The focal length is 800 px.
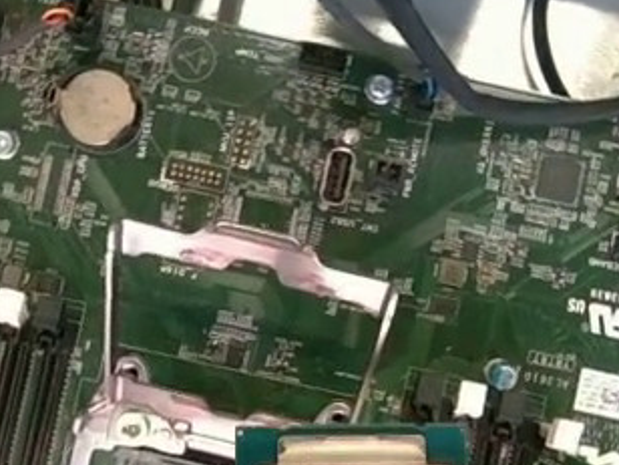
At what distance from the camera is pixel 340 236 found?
21.2 centimetres

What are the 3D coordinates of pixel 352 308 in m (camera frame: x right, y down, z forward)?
(0.011, 0.020, 0.210)

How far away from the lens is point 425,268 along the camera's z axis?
8.31 inches

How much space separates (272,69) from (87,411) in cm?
10.2

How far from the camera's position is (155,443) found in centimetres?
20.5

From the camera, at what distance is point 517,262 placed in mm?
211

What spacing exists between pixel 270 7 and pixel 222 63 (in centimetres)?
2.7

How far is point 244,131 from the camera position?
213 mm

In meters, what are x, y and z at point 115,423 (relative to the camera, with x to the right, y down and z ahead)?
(-0.049, 0.049, 0.202)

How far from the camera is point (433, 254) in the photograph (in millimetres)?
211

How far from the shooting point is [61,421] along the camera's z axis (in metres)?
0.208

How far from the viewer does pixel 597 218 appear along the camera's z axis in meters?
0.212

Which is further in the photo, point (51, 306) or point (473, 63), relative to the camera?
point (473, 63)

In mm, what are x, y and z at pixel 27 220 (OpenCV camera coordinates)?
(-75, -3, 212)

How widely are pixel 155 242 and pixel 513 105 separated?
0.099 metres

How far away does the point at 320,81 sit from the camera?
8.43 inches

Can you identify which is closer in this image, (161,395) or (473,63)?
(161,395)

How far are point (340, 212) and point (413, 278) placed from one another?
0.026 meters

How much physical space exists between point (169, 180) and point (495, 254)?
0.290 feet
